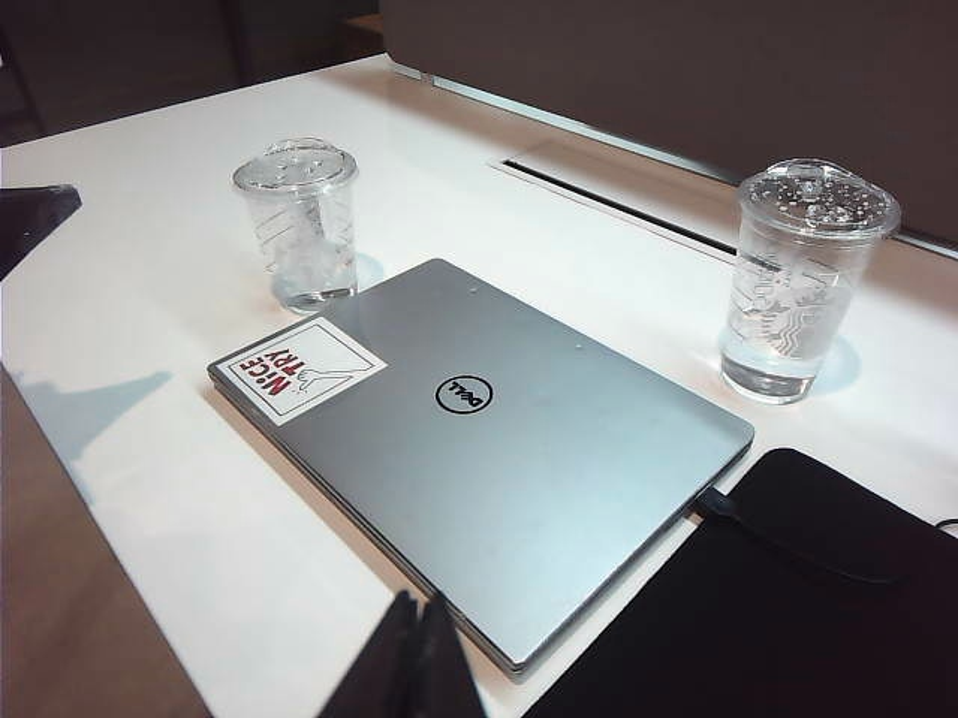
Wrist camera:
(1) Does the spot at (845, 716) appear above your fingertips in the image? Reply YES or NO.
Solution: NO.
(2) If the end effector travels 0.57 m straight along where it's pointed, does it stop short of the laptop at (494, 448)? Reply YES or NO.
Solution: NO.
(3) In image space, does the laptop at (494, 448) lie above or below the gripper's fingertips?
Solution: Above.
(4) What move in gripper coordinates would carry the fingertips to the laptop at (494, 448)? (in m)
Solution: 0.008 m to the right, 0.196 m down and 0.278 m forward.
